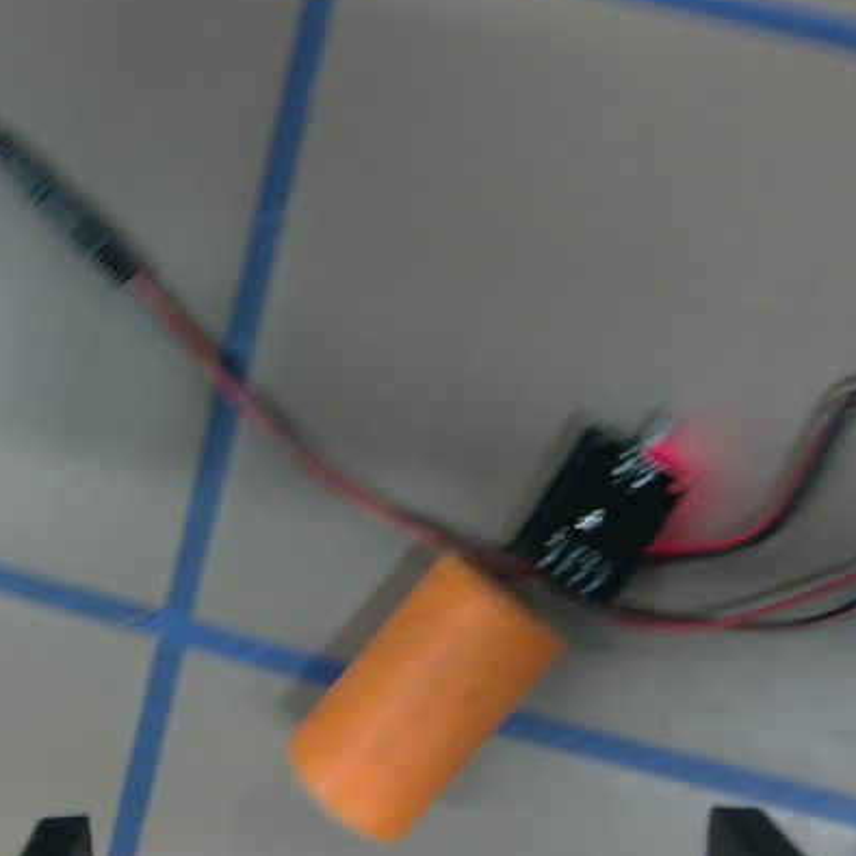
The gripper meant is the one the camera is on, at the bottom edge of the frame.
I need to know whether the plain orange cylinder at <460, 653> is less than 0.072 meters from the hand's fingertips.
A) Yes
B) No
B)
